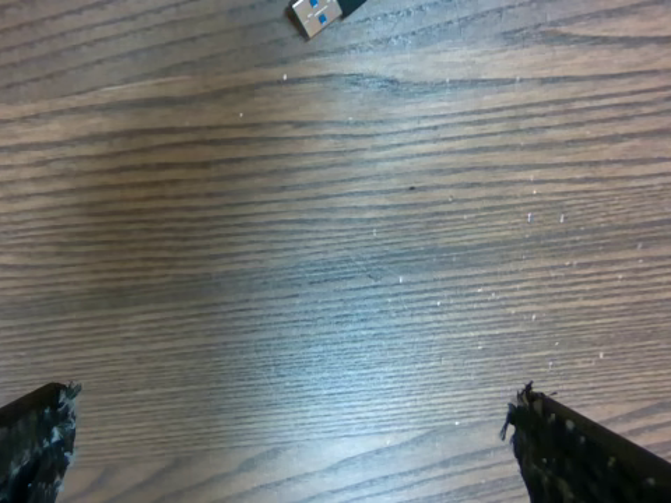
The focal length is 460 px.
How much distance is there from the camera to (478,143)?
0.546 ft

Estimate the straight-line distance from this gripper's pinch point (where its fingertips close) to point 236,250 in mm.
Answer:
91

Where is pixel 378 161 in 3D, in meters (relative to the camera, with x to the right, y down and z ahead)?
(0.015, -0.032, 0.166)

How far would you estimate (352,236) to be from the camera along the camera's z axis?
0.575 feet

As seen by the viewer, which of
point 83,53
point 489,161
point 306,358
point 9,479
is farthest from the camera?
point 306,358

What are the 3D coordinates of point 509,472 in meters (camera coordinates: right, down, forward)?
(0.085, 0.109, 0.229)

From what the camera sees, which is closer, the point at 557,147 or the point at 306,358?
the point at 557,147

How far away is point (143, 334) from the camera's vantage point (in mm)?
183

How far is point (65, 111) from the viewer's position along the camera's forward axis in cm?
14.9

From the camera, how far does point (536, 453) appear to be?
0.300 feet

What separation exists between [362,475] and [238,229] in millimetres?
138

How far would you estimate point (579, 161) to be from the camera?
0.565 ft

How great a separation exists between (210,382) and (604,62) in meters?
0.19

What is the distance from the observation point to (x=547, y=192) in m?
0.18

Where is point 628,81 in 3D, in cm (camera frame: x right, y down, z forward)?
(10.0, -5.8, 16.3)

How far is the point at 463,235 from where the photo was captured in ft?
0.59

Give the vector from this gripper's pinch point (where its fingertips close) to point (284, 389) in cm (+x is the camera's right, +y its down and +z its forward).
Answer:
(-1.4, 2.7, 10.4)

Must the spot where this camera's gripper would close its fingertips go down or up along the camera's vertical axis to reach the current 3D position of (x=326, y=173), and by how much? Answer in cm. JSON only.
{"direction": "up", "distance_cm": 6.2}

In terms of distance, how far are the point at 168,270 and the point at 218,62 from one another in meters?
0.08

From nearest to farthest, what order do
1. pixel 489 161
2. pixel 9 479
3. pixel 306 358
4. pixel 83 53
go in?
pixel 9 479 → pixel 83 53 → pixel 489 161 → pixel 306 358

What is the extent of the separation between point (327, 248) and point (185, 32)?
9.0 cm

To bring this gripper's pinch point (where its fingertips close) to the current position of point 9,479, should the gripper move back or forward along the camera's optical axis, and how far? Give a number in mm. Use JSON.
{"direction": "back", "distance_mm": 23}

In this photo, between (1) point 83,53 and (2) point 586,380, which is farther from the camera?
(2) point 586,380

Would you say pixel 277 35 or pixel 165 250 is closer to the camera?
pixel 277 35

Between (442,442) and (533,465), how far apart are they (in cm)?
13.5

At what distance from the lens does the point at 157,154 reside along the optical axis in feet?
0.52

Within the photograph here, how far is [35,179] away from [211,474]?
15.4cm
